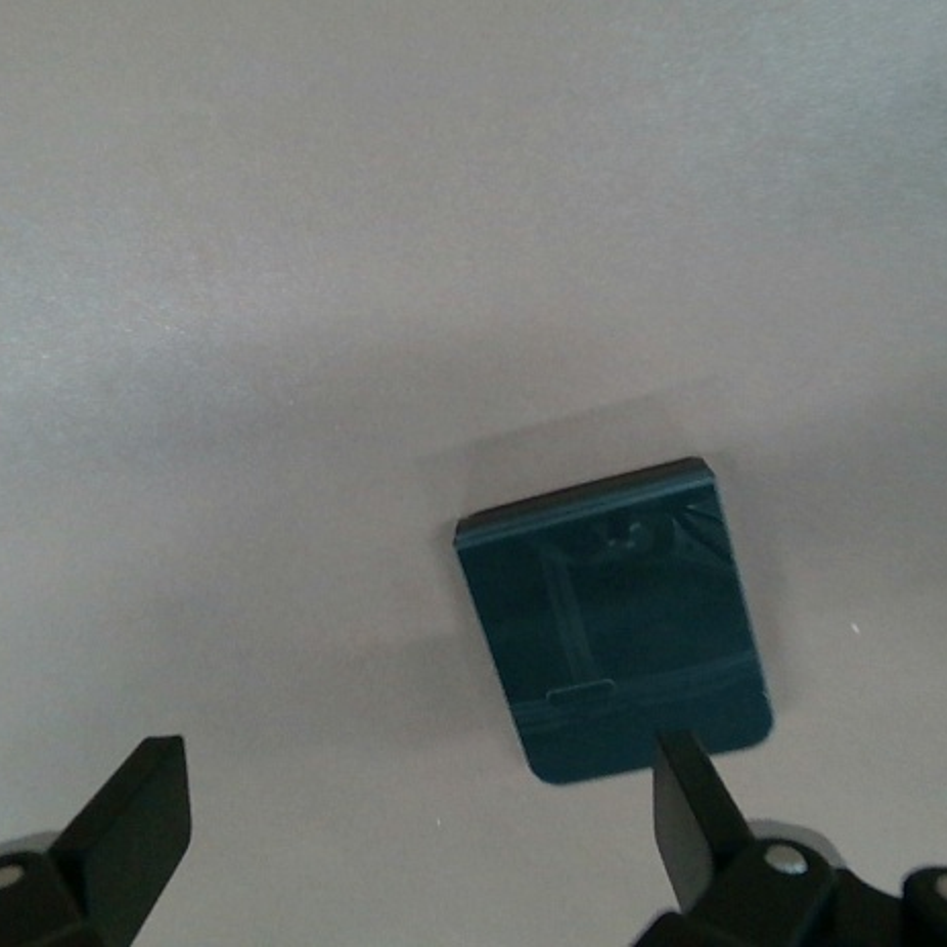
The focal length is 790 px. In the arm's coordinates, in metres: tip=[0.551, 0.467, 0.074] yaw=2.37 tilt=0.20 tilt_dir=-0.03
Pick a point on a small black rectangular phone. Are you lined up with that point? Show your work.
Small black rectangular phone: pixel (618, 620)
Spot straight below the gripper: (471, 598)
Gap right in the image ≈ 0.042 m
Gap up in the image ≈ 0.002 m
Image right, in the arm's axes = (cos(yaw), sin(yaw)) = (cos(2.37), sin(2.37)) = (-0.717, 0.697)
Image up, in the arm's axes = (-sin(yaw), cos(yaw)) = (-0.697, -0.717)
Move = gap right × image right + gap up × image up = 0.042 × (-0.717, 0.697) + 0.002 × (-0.697, -0.717) = (-0.032, 0.028) m
Goal = tip + move = (0.551, 0.467) + (-0.032, 0.028) = (0.519, 0.495) m
Length of the move = √((-0.032)² + 0.028²) = 0.043 m
Lined up (within 0.02 m)? 0.043 ≥ 0.02, so no
